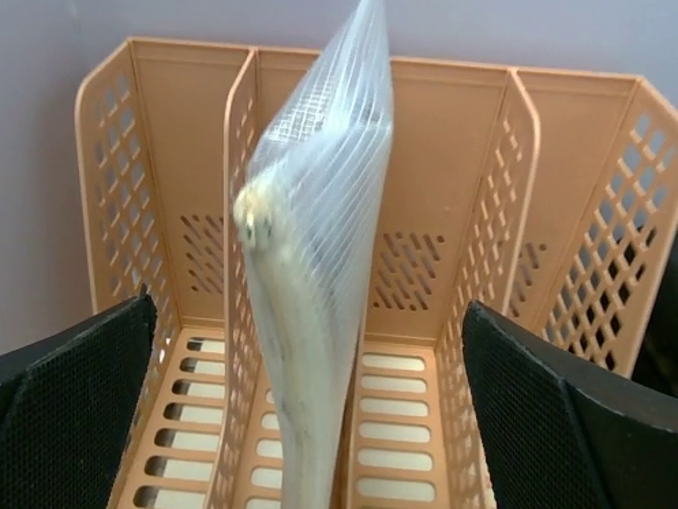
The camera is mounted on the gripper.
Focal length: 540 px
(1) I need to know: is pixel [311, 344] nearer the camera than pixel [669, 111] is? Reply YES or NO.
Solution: YES.
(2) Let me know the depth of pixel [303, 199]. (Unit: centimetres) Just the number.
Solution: 13.5
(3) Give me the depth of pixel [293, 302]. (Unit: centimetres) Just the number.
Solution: 13.5
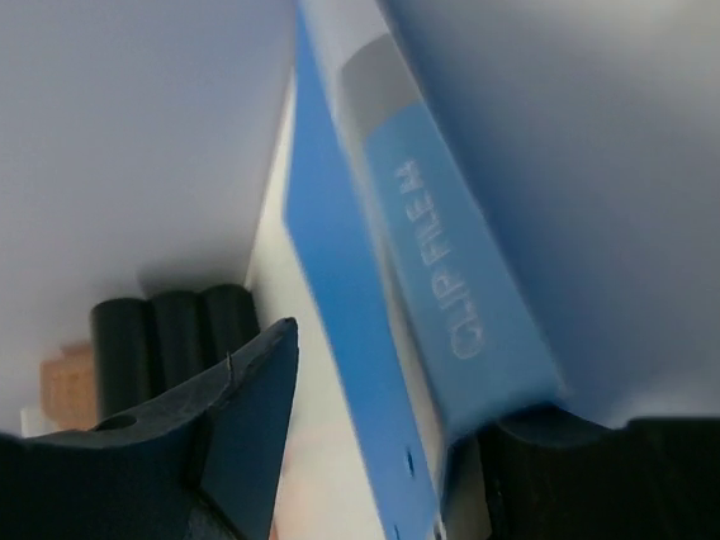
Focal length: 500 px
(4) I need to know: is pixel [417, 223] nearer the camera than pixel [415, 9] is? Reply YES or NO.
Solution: YES.
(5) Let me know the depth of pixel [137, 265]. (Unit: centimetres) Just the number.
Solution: 56.2
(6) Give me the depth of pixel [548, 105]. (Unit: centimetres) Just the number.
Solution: 13.7
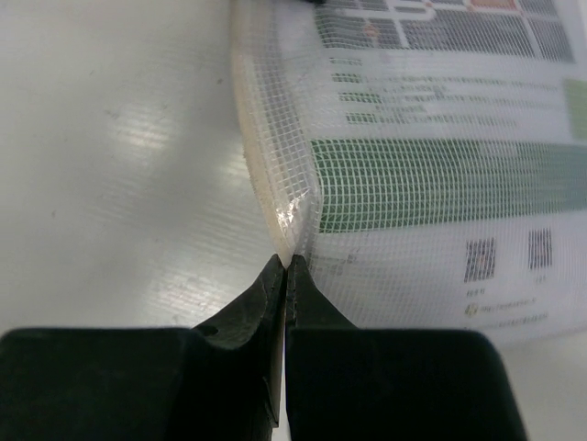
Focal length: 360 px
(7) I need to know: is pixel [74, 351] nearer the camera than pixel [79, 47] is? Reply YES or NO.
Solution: YES.
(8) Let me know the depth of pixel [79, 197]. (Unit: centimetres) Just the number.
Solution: 24.0
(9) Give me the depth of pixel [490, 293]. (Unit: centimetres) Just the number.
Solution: 19.2
